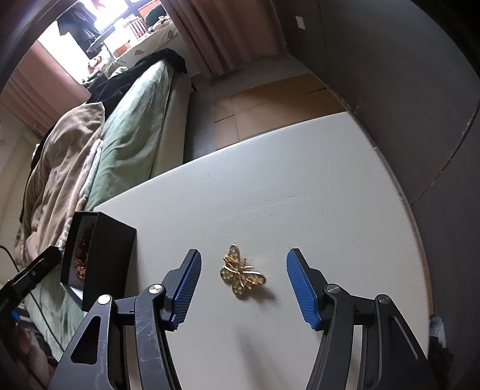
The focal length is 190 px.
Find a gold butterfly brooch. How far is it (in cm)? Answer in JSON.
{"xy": [242, 275], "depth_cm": 13.7}
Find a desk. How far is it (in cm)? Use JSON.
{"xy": [300, 186], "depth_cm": 15.4}
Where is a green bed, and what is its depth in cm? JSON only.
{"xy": [135, 120], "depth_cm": 48.7}
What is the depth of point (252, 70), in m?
1.120
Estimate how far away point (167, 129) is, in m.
0.673
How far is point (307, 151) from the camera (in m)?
0.165
